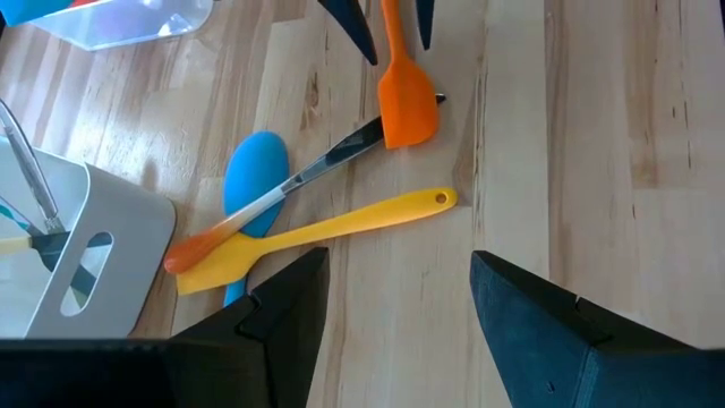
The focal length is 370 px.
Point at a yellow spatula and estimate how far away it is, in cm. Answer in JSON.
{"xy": [222, 268], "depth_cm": 26.0}
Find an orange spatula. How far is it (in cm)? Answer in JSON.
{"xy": [406, 94], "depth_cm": 25.0}
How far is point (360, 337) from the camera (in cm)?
23.7
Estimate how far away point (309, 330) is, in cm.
8.6
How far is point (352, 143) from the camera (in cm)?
26.0
